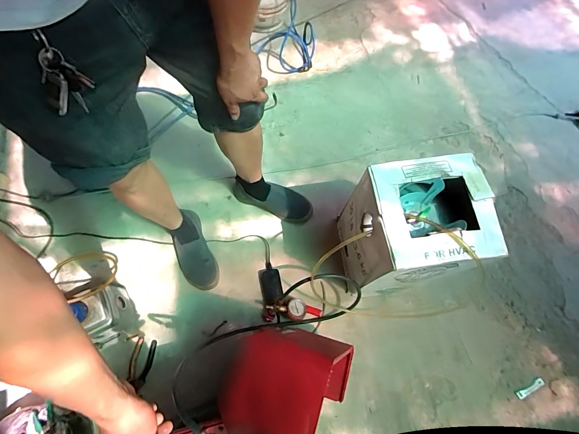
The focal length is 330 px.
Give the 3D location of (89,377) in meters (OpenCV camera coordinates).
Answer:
(-0.218, 0.175, 0.355)

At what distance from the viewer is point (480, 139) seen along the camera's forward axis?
3.970 ft

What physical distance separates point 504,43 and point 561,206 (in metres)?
0.784

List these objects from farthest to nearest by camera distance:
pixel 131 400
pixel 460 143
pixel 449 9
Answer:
pixel 449 9, pixel 460 143, pixel 131 400

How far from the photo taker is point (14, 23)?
0.374m

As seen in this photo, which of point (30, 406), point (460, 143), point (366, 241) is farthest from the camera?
point (460, 143)

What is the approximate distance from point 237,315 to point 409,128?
90.8 cm

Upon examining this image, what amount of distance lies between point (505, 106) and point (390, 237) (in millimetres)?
999

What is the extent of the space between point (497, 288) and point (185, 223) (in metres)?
0.998

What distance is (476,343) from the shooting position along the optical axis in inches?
38.70

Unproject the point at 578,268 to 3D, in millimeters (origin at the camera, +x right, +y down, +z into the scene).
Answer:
(904, 162, 1024)

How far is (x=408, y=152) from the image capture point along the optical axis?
3.862 feet

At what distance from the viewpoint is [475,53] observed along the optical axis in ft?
4.467

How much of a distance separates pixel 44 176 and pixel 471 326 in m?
1.547

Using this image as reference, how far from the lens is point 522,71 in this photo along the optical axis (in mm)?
1345

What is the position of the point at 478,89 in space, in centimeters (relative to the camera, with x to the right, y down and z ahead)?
(75.6, -51.1, 130.7)

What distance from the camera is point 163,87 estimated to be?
4.048ft

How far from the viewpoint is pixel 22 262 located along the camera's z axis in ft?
0.958

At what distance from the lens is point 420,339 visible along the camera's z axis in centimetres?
96.8

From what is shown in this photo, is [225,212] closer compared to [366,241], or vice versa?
[366,241]

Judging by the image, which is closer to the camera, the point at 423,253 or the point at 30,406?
the point at 423,253

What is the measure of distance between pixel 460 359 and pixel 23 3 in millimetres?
1188

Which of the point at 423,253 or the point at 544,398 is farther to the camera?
the point at 544,398
